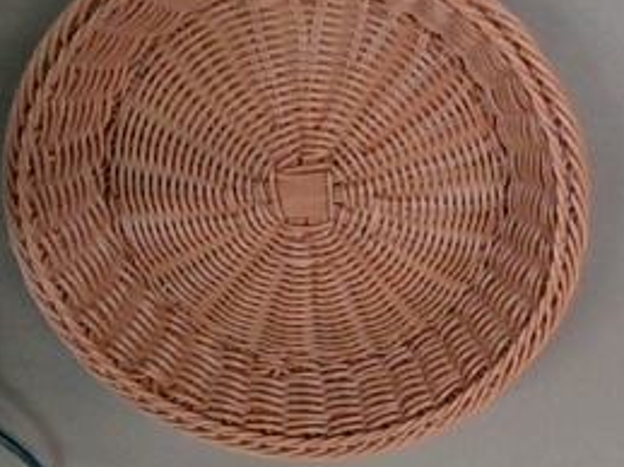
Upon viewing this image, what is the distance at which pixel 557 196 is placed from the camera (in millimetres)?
453

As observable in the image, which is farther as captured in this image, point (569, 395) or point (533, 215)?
point (569, 395)

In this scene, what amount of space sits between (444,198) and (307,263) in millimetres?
86

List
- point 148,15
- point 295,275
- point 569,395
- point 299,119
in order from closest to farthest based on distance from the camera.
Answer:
point 148,15, point 299,119, point 295,275, point 569,395

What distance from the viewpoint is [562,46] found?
48.0cm

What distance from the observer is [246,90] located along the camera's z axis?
1.617 ft

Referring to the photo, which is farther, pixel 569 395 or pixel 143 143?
pixel 569 395

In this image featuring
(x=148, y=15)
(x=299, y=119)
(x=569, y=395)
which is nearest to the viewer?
(x=148, y=15)

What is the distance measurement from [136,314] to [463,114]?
21.5cm

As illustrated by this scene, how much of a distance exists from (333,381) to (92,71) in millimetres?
219

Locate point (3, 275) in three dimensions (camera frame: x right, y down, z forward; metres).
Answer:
(-0.179, 0.024, 0.571)

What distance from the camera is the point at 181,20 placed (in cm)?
47.9

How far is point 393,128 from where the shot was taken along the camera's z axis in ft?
1.609

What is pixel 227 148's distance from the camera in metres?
0.507

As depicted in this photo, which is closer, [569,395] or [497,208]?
[497,208]

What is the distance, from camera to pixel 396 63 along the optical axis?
47.7 centimetres

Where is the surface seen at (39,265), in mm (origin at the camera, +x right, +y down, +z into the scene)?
(-139, 16, 501)

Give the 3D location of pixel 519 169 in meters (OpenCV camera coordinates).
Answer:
(0.109, -0.034, 0.483)

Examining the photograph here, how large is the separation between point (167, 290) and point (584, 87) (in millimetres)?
259

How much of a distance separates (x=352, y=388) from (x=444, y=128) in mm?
162

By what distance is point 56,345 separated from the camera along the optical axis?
58.8cm

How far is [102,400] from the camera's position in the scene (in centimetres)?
60.2

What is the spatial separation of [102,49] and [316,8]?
4.22 inches
